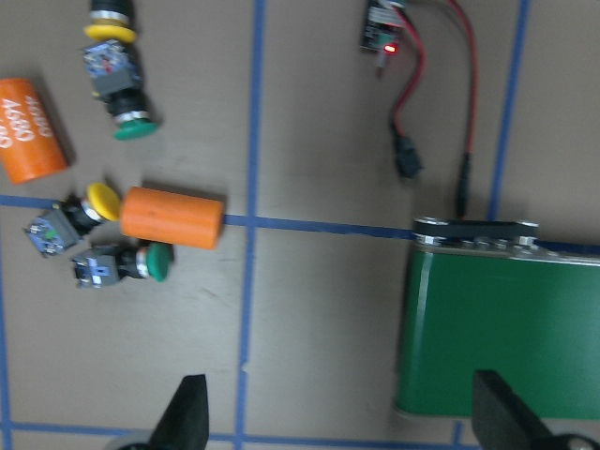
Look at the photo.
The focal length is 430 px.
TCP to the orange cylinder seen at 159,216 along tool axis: 22.2 centimetres
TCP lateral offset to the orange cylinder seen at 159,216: Left by 13.8 centimetres
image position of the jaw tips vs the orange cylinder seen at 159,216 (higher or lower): Lower
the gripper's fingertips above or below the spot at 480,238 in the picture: Below
